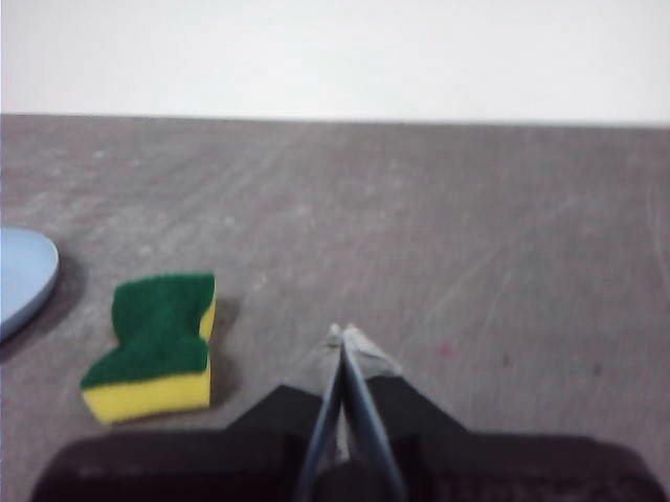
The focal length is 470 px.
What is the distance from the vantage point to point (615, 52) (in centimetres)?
65.2

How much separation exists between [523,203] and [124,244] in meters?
0.396

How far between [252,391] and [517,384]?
6.22 inches

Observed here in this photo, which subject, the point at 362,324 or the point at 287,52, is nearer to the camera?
the point at 362,324

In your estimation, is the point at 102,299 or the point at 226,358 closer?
the point at 226,358

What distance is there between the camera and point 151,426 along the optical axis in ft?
0.880

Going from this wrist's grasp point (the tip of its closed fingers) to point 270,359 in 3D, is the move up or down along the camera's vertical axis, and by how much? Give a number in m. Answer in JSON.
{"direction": "down", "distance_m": 0.046}

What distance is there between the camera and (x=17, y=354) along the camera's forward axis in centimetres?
32.5

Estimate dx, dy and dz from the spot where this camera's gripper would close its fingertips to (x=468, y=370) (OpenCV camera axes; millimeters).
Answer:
(77, 49, 158)

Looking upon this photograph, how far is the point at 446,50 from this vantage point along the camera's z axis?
2.281ft

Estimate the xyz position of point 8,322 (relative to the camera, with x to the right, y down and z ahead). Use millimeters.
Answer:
(-225, 49, 318)

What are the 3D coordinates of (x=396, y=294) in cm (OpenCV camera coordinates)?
(4.1, 3.4, 36.2)

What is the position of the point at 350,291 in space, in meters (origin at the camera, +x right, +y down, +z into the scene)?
(0.005, 0.033, 0.368)

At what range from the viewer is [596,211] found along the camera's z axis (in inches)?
18.05

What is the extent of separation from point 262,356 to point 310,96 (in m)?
0.561

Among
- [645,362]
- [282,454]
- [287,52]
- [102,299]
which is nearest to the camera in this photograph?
[282,454]

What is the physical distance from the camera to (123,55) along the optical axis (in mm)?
796

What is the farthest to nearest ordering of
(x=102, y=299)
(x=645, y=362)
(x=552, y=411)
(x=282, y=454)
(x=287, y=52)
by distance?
(x=287, y=52) > (x=102, y=299) > (x=645, y=362) > (x=552, y=411) > (x=282, y=454)

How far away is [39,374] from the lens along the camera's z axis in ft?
1.007

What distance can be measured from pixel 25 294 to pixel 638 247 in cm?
50.0

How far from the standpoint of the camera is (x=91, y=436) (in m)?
0.264

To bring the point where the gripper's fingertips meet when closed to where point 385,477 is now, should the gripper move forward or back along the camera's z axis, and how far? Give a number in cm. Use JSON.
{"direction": "back", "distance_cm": 5.4}

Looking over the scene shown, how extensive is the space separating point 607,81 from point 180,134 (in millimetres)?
640

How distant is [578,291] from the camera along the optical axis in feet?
1.164

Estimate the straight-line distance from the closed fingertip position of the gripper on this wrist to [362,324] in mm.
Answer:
202

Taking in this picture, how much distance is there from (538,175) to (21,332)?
519 millimetres
